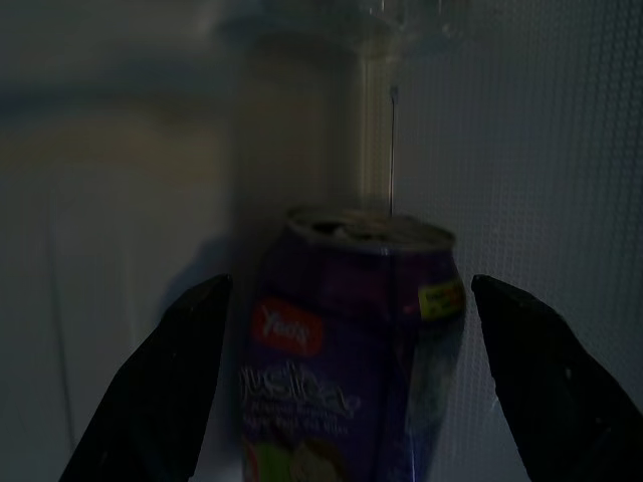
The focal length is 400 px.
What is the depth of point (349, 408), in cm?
8.8
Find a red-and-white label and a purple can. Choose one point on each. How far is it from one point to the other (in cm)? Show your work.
Red-and-white label: at (282, 326), depth ~ 9.0 cm
Purple can: at (349, 367), depth ~ 8.6 cm
Difference in the image plane ~ 1.7 cm
Depth difference = 9.0 - 8.6 = 0.4 cm
Straight-line distance = sqrt(difference in the image plane**2 + depth difference**2) = sqrt(1.7**2 + 0.4**2) = 1.7 cm
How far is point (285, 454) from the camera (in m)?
0.091
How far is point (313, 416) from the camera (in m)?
0.089
